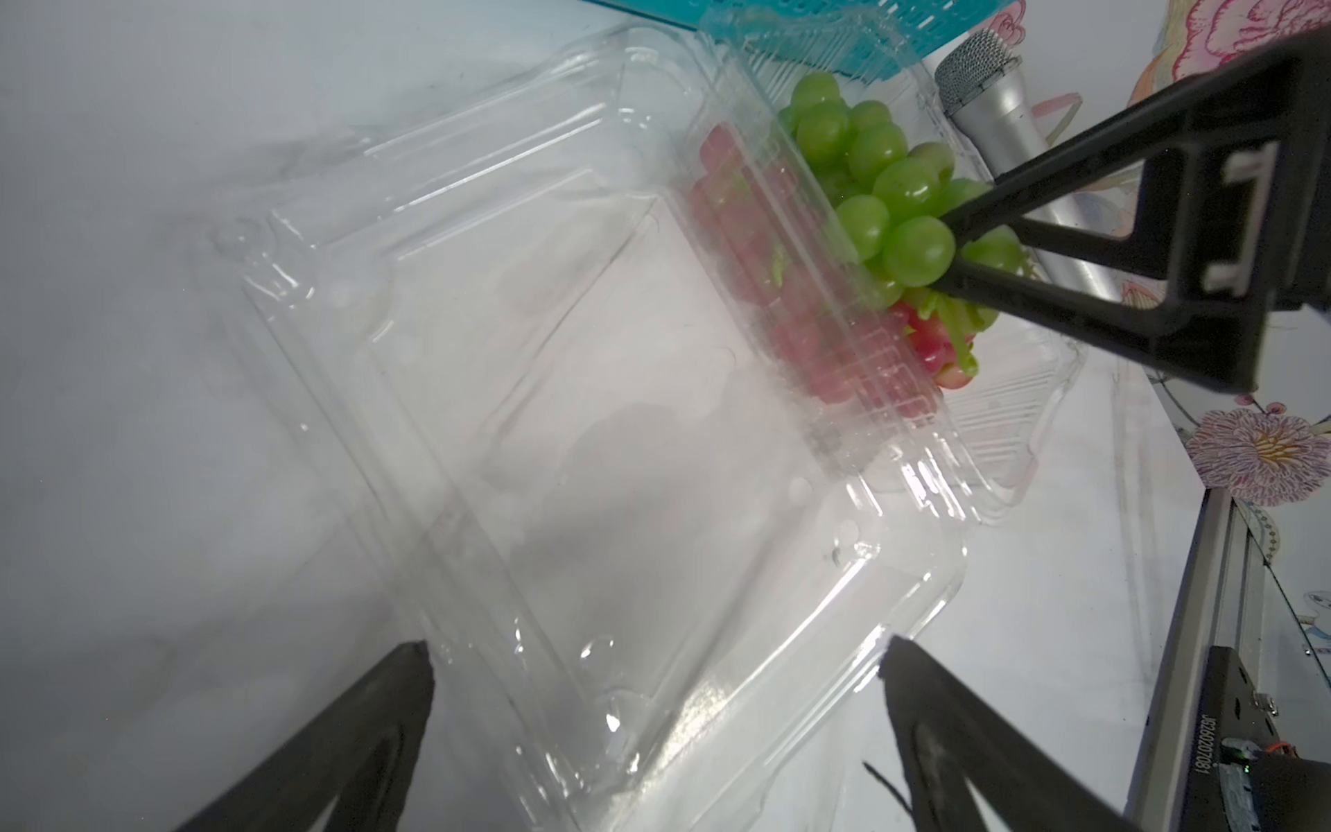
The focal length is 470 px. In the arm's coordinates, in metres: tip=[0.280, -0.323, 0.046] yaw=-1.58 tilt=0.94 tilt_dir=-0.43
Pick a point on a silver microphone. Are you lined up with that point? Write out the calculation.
Silver microphone: at (981, 88)
Spot straight below the gripper: (594, 652)
Error right in the picture ≈ 0.252 m
Error up in the picture ≈ 0.314 m
Picture right, in the arm's axes = (cos(yaw), sin(yaw)) = (cos(-1.58), sin(-1.58)) = (-0.009, -1.000)
Picture up, in the arm's axes = (-sin(yaw), cos(yaw)) = (1.000, -0.009)
Move = error right * picture right + error up * picture up = 0.252 * (-0.009, -1.000) + 0.314 * (1.000, -0.009) = (0.312, -0.255) m
Goal = tip + move = (0.280, -0.323) + (0.312, -0.255) = (0.592, -0.578) m
Length of the move = sqrt(0.312^2 + (-0.255)^2) = 0.403 m
Lined up (within 0.02 m)? 0.403 >= 0.02, so no
